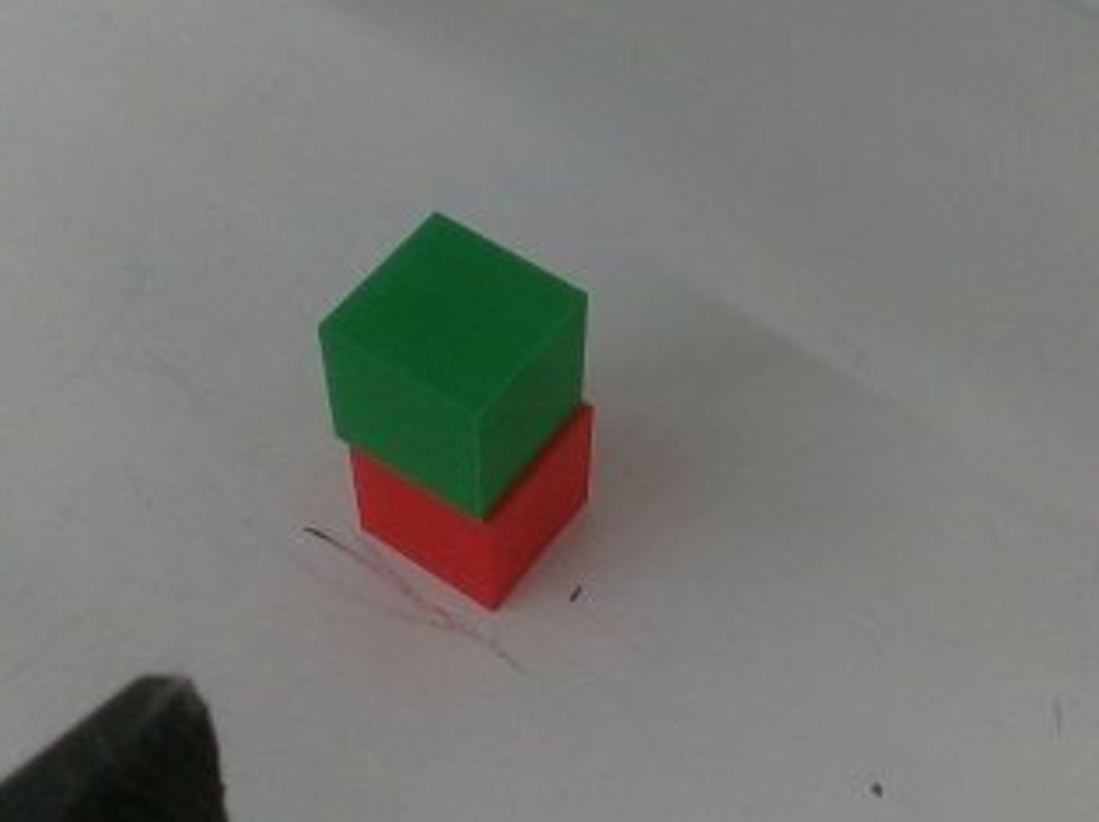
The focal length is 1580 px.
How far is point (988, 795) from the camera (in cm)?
45.3
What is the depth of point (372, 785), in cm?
44.5
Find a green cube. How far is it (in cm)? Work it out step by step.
Location: (456, 334)
Edge pixels: (350, 297), (562, 426)
Size in the image = √((562 − 350)² + (426 − 297)²) = 248 px
Real size ≈ 7.0 cm
Depth = focal length × real size ÷ size in the image = 1580 × 7.0 ÷ 248 = 44.6 cm
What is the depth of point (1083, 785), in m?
0.46
